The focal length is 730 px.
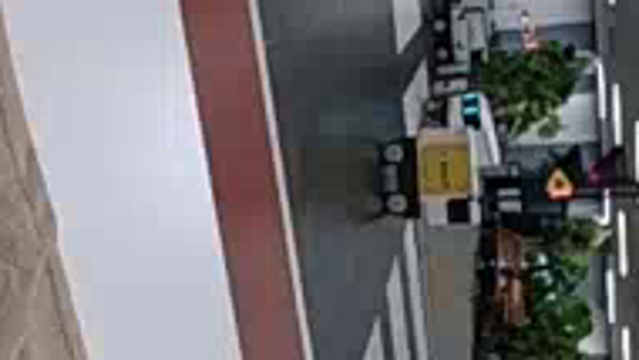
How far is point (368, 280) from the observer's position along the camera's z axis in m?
4.891

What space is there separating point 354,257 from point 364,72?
140.5 centimetres

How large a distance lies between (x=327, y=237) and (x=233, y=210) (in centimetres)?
132.6

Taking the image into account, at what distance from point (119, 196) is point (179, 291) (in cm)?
9.4

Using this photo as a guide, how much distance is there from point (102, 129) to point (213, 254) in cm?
15.7

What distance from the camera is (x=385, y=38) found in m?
6.097

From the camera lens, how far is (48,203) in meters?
0.331

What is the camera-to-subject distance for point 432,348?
706.1 cm

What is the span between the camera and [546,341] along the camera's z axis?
10783mm

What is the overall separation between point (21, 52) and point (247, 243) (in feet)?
8.294

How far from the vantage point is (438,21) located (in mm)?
9939

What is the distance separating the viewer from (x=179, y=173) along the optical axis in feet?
1.563

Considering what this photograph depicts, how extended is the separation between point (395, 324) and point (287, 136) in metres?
2.666

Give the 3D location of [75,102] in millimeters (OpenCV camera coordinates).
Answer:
(-126, -40, 368)

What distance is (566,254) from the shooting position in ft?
43.030

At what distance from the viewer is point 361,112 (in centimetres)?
499.0

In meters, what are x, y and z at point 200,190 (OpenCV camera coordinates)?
(-0.083, 0.007, 0.503)

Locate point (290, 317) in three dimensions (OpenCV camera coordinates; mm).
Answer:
(-133, 610, 3313)
